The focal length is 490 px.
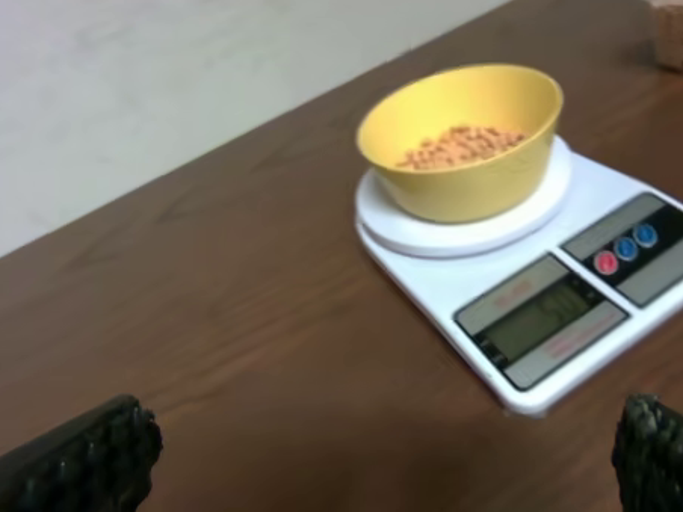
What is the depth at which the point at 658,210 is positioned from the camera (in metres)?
0.259

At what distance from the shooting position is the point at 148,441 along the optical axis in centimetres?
9.8

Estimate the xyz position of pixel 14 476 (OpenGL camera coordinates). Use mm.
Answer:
(-43, -29, -69)

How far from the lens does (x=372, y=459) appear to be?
8.98 inches

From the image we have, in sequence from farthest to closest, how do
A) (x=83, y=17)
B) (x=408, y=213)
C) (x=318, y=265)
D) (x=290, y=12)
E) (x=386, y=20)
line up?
(x=386, y=20) > (x=290, y=12) > (x=83, y=17) > (x=318, y=265) > (x=408, y=213)

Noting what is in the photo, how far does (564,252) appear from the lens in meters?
0.256

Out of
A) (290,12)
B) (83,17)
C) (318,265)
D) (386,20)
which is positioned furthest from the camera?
(386,20)

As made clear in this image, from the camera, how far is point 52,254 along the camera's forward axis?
505 mm

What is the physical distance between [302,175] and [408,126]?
160mm

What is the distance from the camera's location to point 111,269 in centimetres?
44.4

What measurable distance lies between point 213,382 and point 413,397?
0.124 m

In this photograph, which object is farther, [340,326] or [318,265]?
[318,265]

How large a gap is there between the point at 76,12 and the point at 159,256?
9.30 inches

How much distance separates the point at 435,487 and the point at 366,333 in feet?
0.333

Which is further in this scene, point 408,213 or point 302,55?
point 302,55

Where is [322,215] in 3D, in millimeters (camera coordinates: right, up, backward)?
(-14, 33, -403)

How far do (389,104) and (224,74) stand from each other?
28.3cm

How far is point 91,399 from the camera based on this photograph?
1.066 feet

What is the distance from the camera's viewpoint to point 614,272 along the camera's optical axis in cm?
23.9

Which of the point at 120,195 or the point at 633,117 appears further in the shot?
the point at 120,195

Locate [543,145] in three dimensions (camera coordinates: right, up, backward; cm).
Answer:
(10.6, 5.8, -24.8)

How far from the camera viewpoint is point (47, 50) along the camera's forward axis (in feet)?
1.531

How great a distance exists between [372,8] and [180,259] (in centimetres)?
36.1
